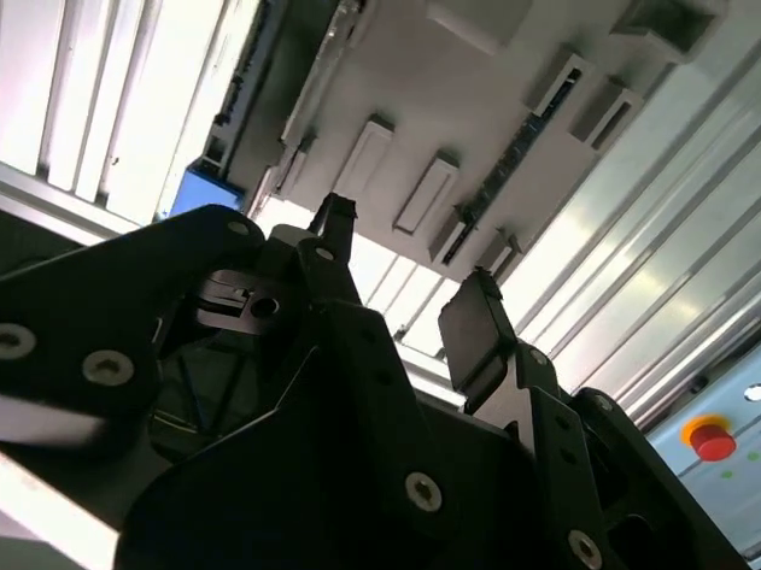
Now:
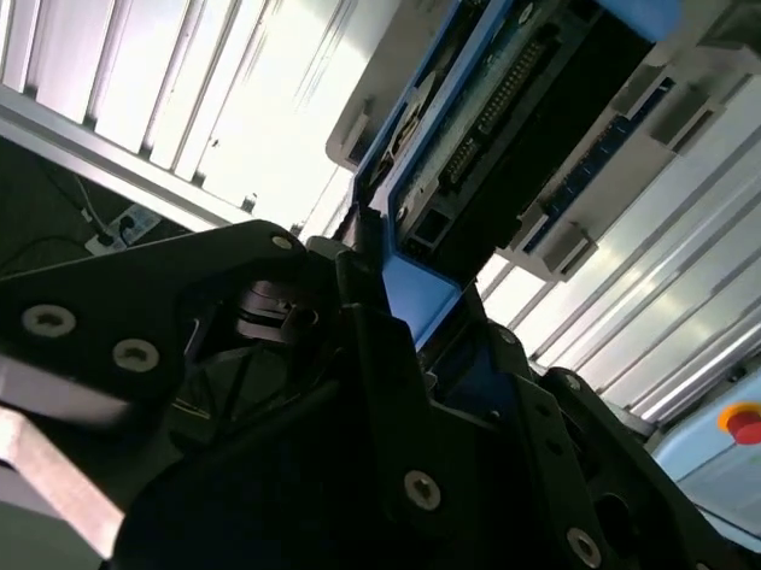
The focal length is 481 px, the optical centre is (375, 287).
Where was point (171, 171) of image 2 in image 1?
[72, 193]
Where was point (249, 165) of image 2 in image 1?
[151, 183]
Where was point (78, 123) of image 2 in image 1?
out of view
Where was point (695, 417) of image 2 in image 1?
[656, 432]
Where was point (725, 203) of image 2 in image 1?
[666, 201]
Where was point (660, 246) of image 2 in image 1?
[601, 250]
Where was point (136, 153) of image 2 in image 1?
[33, 175]
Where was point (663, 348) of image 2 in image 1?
[618, 359]
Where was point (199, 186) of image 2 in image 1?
[103, 207]
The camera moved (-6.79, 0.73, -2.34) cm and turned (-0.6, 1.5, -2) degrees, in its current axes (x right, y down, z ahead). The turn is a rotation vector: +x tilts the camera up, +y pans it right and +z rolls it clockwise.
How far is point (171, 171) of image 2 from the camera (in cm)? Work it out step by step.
Same point in image 1: (72, 193)
Lens distortion: small
With the camera's turn undone = (72, 193) rotated by (0.6, -1.5, 2) degrees = (57, 175)
Parallax in x = 57 - 171 = -114 px
Pixels from centre = 57 - 375 = -318 px
Depth = (focal length * move right - pixels from centre * move ahead) / parallax = (481 * (-6.79) - (-318) * (-2.34)) / (-114) = (-3265.99 - 744.12) / (-114) = -4010.11 / (-114) = 35.2 cm
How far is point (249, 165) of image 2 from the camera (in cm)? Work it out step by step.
Same point in image 1: (151, 183)
Lens distortion: small
With the camera's turn undone = (151, 183) rotated by (0.6, -1.5, 2) degrees = (139, 168)
Parallax in x = 139 - 249 = -110 px
Pixels from centre = 139 - 375 = -236 px
Depth = (focal length * move right - pixels from centre * move ahead) / parallax = (481 * (-6.79) - (-236) * (-2.34)) / (-110) = (-3265.99 - 552.24) / (-110) = -3818.23 / (-110) = 34.7 cm
